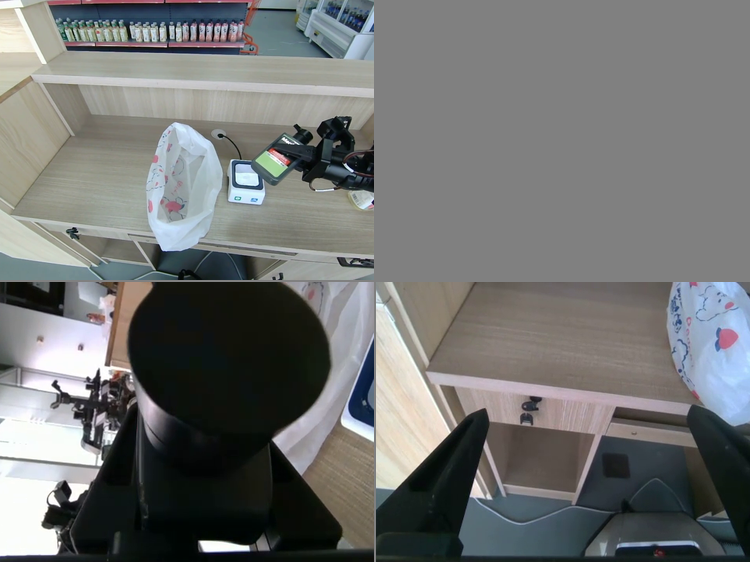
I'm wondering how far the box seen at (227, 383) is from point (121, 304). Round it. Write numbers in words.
thirty inches
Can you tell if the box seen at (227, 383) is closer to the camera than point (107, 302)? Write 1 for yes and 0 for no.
1
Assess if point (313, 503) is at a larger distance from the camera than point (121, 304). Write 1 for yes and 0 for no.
0
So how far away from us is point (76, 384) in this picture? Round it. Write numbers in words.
one hundred sixty-four inches
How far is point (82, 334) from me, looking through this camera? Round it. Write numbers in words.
one hundred fifty-eight inches
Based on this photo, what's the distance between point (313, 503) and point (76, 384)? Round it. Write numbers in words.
one hundred seventy-nine inches
